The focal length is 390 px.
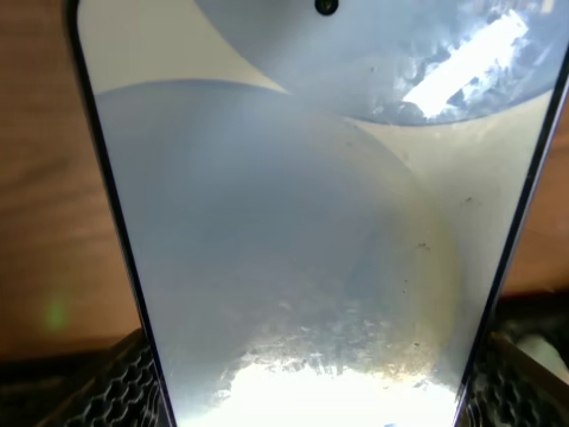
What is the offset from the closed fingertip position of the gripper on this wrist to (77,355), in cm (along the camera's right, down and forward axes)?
(-16.5, 7.8, 21.2)

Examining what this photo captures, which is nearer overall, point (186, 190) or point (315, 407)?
point (186, 190)

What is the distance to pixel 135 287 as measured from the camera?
7.9cm

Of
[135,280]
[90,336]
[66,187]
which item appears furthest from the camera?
[90,336]

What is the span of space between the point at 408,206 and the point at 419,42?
27mm

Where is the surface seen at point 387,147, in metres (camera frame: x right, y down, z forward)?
(0.017, -0.011, 0.062)

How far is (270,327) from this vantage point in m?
0.082

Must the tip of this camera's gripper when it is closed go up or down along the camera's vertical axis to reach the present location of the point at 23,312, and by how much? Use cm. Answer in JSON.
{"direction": "down", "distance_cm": 3.5}

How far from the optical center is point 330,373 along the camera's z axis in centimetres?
8.9

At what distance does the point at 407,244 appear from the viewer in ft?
0.233

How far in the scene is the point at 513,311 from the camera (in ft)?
1.155

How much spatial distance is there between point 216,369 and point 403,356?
0.043 metres

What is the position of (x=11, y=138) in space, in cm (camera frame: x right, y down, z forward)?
(-11.5, -3.2, 16.6)

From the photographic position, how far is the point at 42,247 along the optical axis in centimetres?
22.2

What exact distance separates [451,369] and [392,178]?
0.169 ft

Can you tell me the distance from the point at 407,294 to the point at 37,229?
206 mm

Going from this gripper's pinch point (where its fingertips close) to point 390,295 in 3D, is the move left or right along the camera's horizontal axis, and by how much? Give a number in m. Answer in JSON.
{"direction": "right", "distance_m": 0.019}

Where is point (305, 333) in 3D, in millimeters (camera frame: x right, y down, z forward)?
(5, 26, 83)

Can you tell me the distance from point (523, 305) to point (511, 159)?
1.198 feet

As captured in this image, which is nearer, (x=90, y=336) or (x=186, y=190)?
(x=186, y=190)

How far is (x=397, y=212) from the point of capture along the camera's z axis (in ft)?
0.223

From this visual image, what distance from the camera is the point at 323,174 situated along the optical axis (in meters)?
0.065

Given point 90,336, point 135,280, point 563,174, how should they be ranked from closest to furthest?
point 135,280, point 563,174, point 90,336

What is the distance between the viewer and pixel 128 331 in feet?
1.029

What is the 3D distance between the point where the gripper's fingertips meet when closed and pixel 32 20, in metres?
0.137
